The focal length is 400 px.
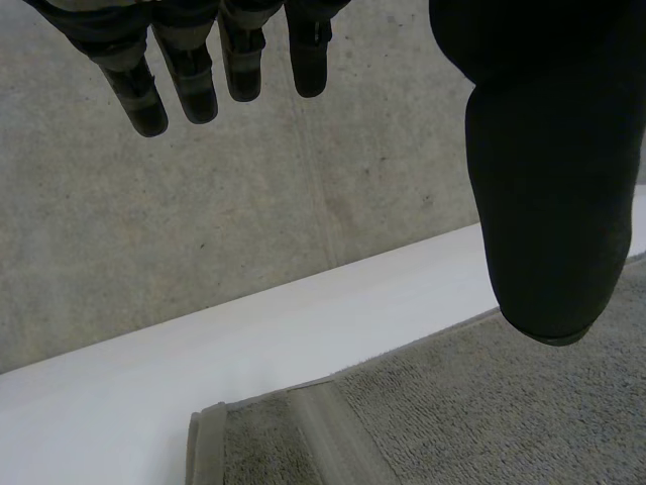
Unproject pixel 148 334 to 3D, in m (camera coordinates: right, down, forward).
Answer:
(-0.255, 0.130, 0.574)

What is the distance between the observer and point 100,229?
58.1cm

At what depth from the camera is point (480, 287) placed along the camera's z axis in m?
0.50

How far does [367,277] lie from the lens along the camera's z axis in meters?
0.62

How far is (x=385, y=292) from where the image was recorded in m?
0.54

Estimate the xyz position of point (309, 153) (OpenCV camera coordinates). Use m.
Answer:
(-0.025, -0.157, 0.673)

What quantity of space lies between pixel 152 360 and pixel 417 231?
1.665 ft

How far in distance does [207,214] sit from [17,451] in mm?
378

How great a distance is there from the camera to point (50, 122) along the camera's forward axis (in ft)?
1.80

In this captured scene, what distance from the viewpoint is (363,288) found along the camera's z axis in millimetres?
574

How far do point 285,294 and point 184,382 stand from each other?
249 mm

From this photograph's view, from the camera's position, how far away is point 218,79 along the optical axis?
1.995ft

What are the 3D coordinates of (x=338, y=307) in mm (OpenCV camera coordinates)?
(19, 81, 523)

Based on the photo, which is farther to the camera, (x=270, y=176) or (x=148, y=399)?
(x=270, y=176)

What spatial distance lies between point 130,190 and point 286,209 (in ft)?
0.79

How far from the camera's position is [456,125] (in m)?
0.76

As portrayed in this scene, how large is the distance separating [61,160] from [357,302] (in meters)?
0.46

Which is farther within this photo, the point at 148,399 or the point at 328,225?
the point at 328,225

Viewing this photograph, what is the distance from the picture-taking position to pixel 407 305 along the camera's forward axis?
0.48 meters

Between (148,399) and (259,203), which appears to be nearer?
(148,399)

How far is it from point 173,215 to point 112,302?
0.16m
